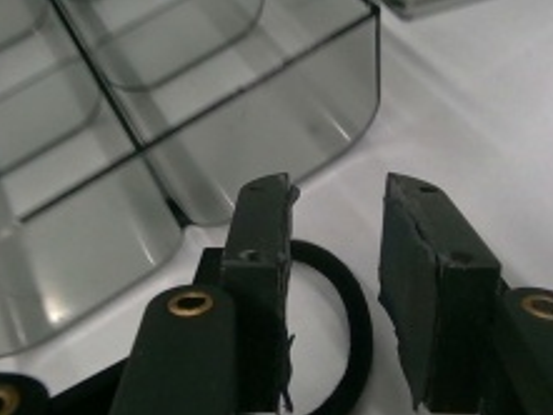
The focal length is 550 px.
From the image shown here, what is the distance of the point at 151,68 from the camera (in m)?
0.18

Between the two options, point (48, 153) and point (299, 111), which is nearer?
point (299, 111)

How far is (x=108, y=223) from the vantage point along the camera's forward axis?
0.12 metres

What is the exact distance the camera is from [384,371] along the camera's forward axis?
0.12 meters

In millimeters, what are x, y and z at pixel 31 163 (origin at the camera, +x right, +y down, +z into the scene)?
(-78, -14, 173)

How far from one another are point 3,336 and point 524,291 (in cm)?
11.6

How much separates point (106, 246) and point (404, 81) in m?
0.10

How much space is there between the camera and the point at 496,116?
151 millimetres

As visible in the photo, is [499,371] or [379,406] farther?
[379,406]

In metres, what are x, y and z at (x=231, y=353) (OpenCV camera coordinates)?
(-0.005, 0.016, 0.061)

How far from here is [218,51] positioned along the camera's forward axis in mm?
183

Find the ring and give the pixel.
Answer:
[361, 328]

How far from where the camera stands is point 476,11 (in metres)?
0.17

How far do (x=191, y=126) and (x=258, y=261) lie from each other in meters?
0.05

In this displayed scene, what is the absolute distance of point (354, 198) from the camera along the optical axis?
14.6 centimetres

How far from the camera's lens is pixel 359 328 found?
0.408ft

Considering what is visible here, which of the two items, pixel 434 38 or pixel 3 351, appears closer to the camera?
pixel 3 351

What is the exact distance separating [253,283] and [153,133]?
0.355 feet
